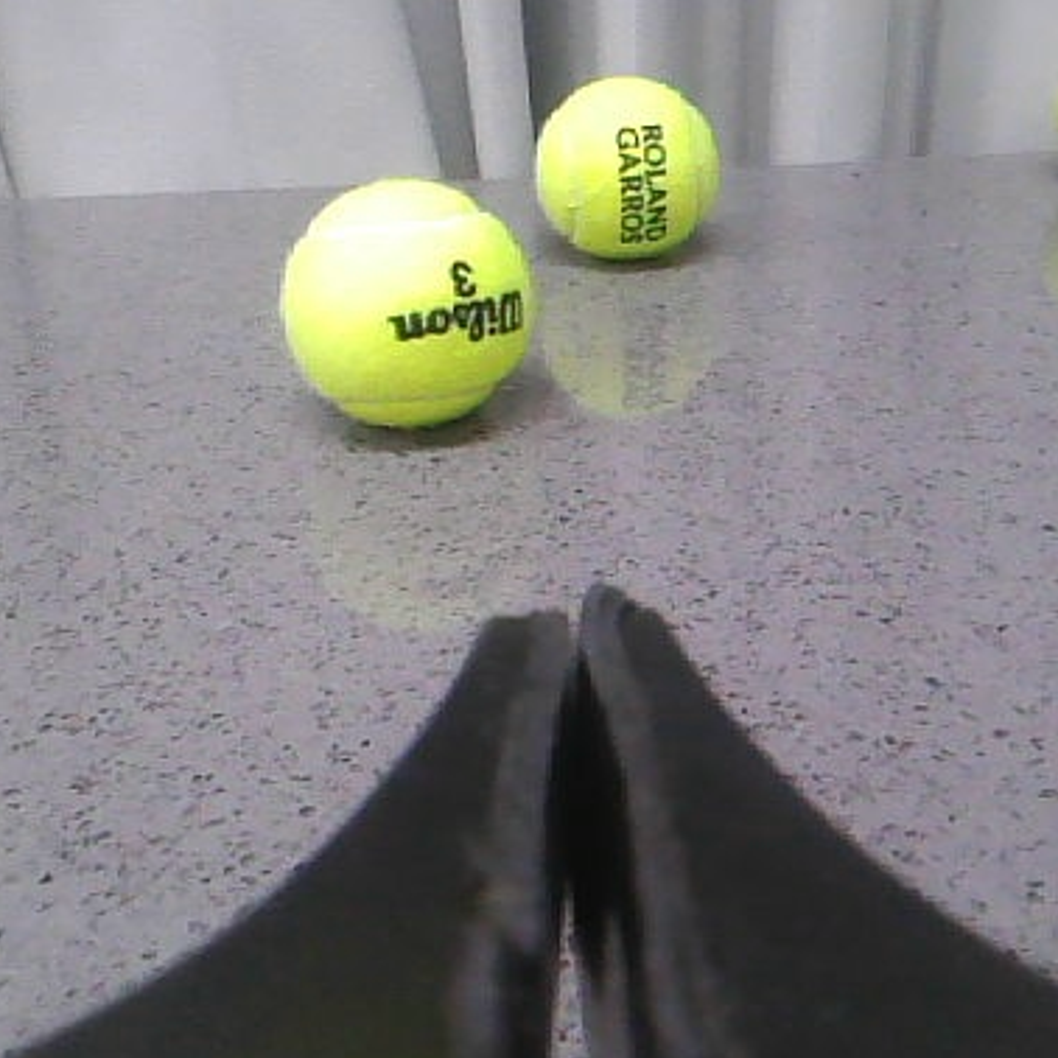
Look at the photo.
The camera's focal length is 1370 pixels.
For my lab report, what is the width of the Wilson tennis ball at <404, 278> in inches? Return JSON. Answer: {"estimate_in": 2.6}
